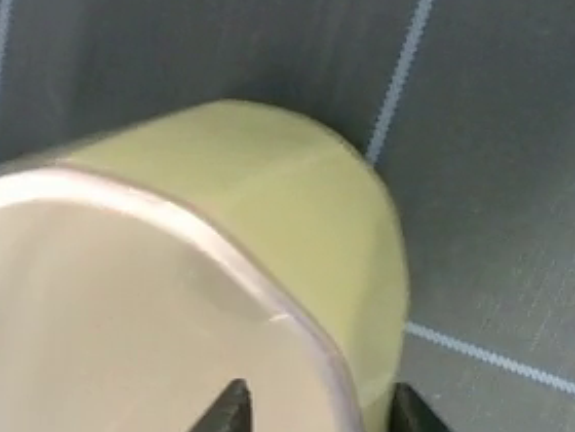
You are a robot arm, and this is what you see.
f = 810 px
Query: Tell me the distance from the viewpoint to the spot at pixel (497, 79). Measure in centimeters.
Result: about 19 centimeters
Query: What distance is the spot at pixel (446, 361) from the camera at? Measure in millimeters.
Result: about 216 millimeters
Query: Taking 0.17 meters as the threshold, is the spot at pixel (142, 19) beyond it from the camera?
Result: yes
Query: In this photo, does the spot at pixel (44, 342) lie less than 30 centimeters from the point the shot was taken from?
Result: yes
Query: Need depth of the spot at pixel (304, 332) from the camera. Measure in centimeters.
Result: about 10 centimeters
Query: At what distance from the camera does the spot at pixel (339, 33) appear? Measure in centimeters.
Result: about 20 centimeters
